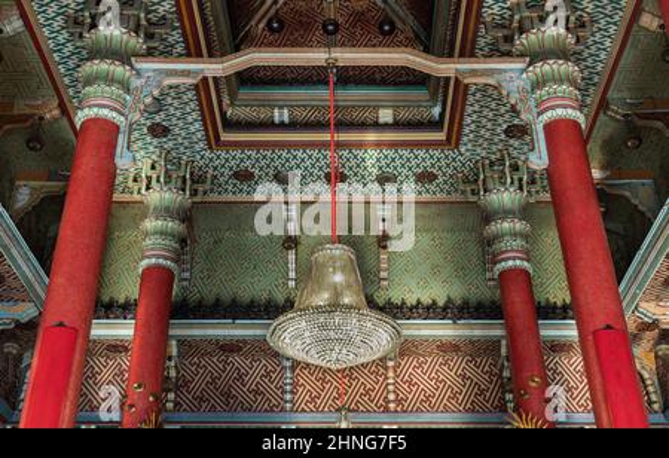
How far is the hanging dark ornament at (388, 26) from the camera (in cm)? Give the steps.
Edges: (387, 16), (387, 36)
Actual span ≈ 24.2 cm
Span in pixels = 36 − 16 = 20 px
Focal length ≈ 820 px
Distance = focal length × actual span ÷ span in pixels = 820 × 24.2 ÷ 20 = 992.2 cm
